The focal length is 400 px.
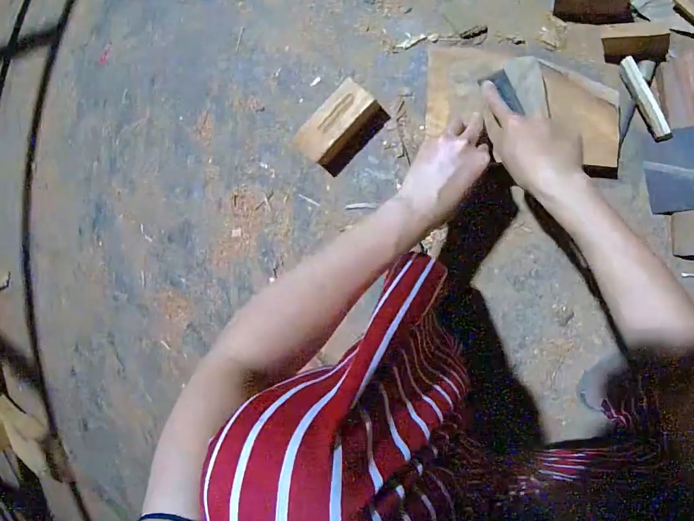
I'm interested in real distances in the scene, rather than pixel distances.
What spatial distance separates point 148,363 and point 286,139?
0.494 metres

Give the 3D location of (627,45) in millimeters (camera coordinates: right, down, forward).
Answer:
(364, -299, 386)

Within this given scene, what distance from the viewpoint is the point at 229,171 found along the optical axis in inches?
23.10

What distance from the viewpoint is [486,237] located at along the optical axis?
0.509 metres

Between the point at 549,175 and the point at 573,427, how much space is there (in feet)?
1.356

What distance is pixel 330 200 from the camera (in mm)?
555

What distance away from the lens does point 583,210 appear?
0.292 m

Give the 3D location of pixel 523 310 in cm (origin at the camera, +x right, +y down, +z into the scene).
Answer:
(23.8, 7.1, 50.6)

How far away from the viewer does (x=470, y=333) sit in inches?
20.22

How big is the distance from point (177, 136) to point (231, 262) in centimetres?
22.8

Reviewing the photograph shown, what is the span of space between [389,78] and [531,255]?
1.036 feet

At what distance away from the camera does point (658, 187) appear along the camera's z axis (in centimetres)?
41.9

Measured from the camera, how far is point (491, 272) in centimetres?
51.3

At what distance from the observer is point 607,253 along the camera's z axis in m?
0.269

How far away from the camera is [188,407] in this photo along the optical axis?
25.1 centimetres

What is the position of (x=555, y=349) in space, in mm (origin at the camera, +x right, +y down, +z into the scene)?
(289, 133, 502)

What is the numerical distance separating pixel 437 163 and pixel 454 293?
21.0 cm
